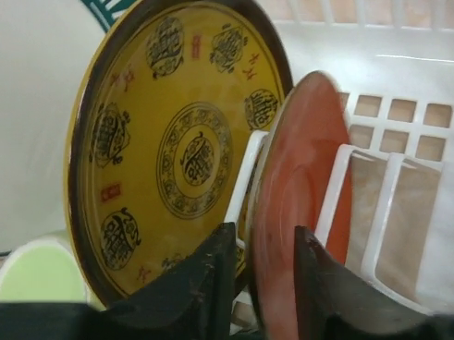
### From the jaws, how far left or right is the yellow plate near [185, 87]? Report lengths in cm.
3.3 cm left

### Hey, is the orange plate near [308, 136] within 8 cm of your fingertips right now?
Yes

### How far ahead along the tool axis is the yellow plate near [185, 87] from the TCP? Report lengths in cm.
6.1 cm

